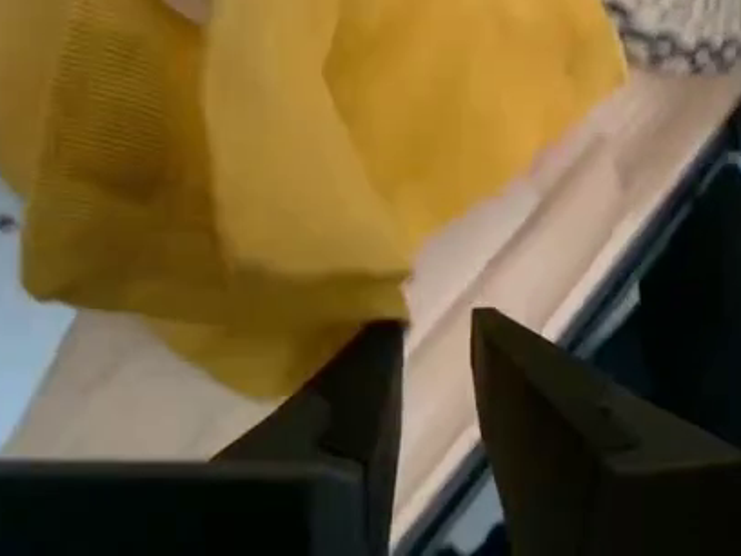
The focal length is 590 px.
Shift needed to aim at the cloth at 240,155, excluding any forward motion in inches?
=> left by 1.4in, then up by 1.3in
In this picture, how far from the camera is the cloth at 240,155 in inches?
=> 4.0in
